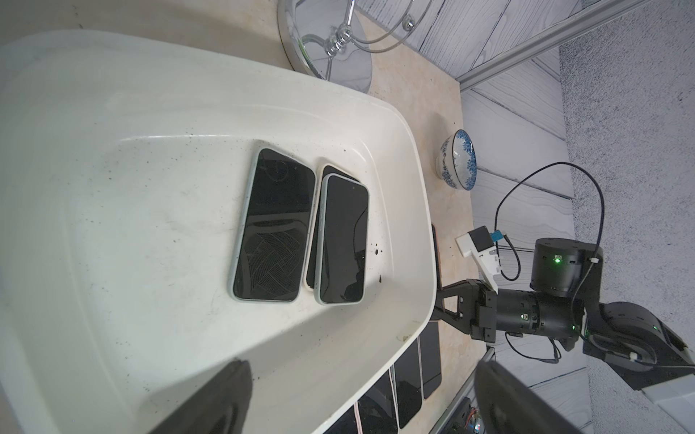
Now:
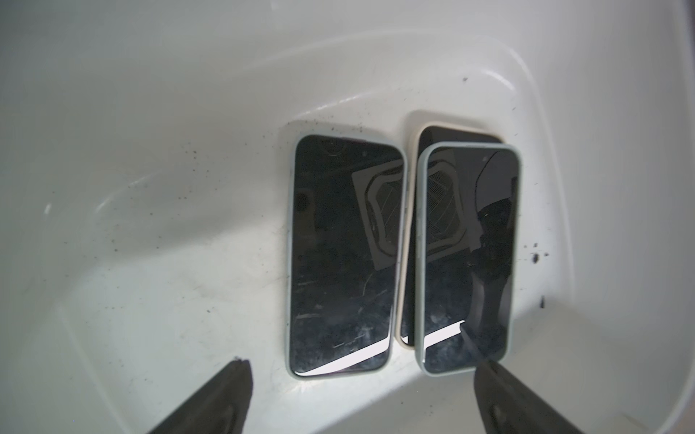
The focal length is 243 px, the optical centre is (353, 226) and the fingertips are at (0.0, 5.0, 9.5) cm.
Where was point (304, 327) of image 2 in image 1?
[247, 263]
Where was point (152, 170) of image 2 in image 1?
[159, 136]
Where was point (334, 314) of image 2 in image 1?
[267, 257]
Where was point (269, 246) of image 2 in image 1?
[228, 207]
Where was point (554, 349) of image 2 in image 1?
[385, 303]
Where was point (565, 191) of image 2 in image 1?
[388, 217]
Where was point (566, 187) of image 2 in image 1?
[388, 215]
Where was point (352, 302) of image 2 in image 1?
[277, 254]
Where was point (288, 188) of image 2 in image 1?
[249, 174]
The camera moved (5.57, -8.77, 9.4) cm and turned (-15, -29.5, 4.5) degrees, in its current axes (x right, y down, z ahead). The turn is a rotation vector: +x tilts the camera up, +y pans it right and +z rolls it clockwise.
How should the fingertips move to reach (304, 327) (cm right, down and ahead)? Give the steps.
In image 1: (247, 263)
Lens distortion: small
Corrected for the turn = (247, 263) rotated by (15, 29.5, -4.5) degrees = (380, 200)
Shift in y = 200 − 327 = -127 px
Pixels from centre = 200 − 226 = -26 px
Depth = (focal length × move down − pixels from centre × move ahead) / shift = (243 × (-8.77) − (-26) × 9.4) / (-127) = (-2131.11 − (-244.4)) / (-127) = -1886.71 / (-127) = 14.9 cm
Right of the camera ≈ -3.0 cm
Down from the camera ≈ 5.8 cm
From the fingertips = (right, down, depth) − fingertips = (-3.0, 5.8, 14.9) − (0.0, 5.0, 9.5) = (-3.0, 0.8, 5.4) cm
Between the fingers? no
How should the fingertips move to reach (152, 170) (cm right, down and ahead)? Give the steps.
In image 1: (159, 136)
Lens distortion: small
Corrected for the turn = (159, 136) rotated by (15, 29.5, -4.5) degrees = (296, 96)
Shift in x = 296 − 152 = 144 px
Pixels from centre = 296 − 353 = -57 px
Depth = (focal length × move right − pixels from centre × move ahead) / shift = (243 × 5.57 − (-57) × 9.4) / 144 = (1353.51 − (-535.8)) / 144 = 1889.31 / 144 = 13.1 cm
Right of the camera = (x − centre x) × depth / focal length = (152 − 353) × 13.1 / 243 = -10.8 cm
Down from the camera = (y − centre y) × depth / focal length = (170 − 226) × 13.1 / 243 = -3.0 cm
From the fingertips = (right, down, depth) − fingertips = (-10.8, -3.0, 13.1) − (0.0, 5.0, 9.5) = (-10.8, -8.0, 3.6) cm
Between the fingers? no
